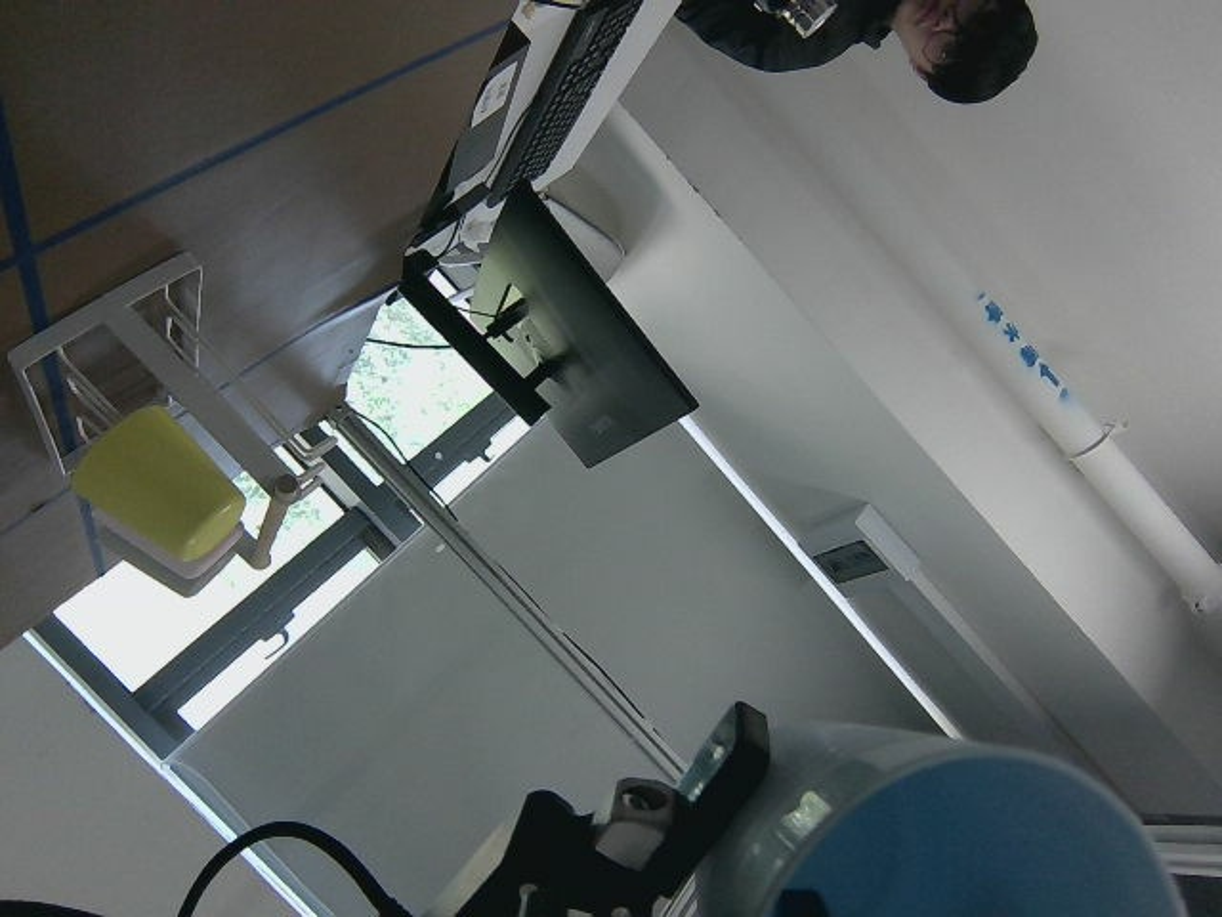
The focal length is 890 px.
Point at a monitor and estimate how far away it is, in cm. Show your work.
Position in the image: (548, 335)
Edges: (482, 260), (626, 446)
Apparent size = √((626 - 482)² + (446 - 260)²) = 235 px
Physical size ≈ 31.3 cm
Depth = focal length · physical size / apparent size = 890 · 31.3 / 235 = 118.5 cm
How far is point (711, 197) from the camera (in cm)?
230.8
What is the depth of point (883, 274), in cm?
244.7
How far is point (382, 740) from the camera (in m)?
2.314
